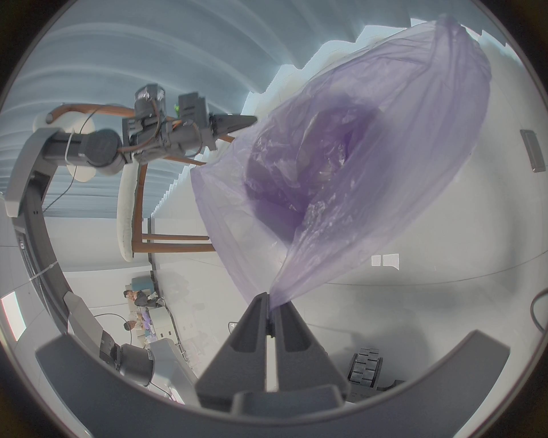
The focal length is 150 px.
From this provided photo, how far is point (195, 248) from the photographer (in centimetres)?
42.3

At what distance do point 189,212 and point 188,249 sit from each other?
0.77 m

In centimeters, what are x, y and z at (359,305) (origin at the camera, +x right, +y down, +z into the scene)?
(22.8, 22.6, 32.4)

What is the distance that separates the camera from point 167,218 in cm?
158.7

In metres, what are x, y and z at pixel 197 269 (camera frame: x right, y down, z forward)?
(-0.555, 0.359, 0.972)

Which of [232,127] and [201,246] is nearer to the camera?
[232,127]

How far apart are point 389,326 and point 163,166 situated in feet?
5.03

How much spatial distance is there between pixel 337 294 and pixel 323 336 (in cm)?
16.7

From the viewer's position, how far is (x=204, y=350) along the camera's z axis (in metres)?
1.07

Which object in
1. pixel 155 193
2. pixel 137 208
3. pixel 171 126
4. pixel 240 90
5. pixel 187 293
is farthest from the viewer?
pixel 155 193

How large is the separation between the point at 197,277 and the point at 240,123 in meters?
1.09

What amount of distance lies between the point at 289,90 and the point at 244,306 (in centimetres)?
94.5

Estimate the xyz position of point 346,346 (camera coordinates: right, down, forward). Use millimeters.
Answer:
(219, 379, 330)

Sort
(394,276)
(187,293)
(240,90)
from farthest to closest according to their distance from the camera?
(187,293)
(240,90)
(394,276)

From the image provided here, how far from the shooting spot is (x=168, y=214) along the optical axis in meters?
1.55

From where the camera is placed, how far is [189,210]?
105.2 centimetres

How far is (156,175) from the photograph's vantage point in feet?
3.41

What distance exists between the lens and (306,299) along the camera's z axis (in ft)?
1.40

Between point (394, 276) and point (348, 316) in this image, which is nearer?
point (394, 276)

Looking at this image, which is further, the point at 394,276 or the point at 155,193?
the point at 155,193

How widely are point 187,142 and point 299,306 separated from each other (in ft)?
1.72

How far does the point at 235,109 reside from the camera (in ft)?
1.91

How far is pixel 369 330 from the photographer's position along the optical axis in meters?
0.30
